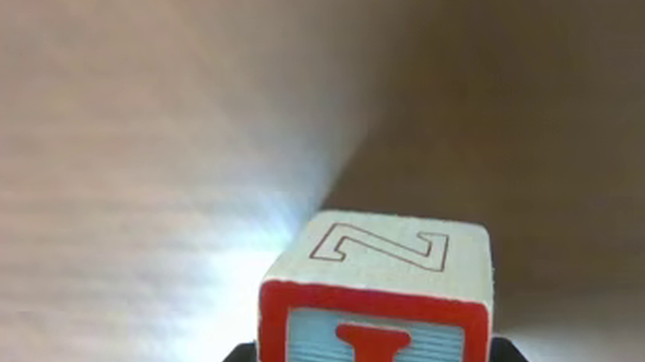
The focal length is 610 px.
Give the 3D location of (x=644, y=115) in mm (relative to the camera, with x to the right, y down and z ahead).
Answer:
(49, -10, 90)

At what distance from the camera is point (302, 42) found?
9.9 cm

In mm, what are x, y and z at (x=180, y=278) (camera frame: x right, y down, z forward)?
(-26, 18, 116)

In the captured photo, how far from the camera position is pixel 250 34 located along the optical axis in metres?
0.101

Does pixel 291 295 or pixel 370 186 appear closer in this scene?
pixel 291 295

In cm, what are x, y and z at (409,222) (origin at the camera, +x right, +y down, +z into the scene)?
(1.5, 0.7, 10.1)

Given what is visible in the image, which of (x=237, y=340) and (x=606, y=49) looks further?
(x=237, y=340)

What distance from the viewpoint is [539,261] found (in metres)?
0.099

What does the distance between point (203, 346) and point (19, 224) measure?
43 millimetres

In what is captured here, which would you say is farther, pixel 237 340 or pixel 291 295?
pixel 237 340

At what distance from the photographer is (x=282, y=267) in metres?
0.084

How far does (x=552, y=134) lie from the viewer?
0.094m

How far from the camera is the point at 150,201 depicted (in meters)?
0.113

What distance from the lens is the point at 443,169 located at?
9.9 cm

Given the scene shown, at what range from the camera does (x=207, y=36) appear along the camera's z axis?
103mm

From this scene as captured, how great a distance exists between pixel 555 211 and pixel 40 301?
0.326ft

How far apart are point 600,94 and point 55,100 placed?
0.093 metres

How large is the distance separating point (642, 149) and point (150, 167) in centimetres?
8.3

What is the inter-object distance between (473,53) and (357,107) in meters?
0.021

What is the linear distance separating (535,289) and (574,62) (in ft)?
0.124

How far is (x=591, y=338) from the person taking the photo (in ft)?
0.329
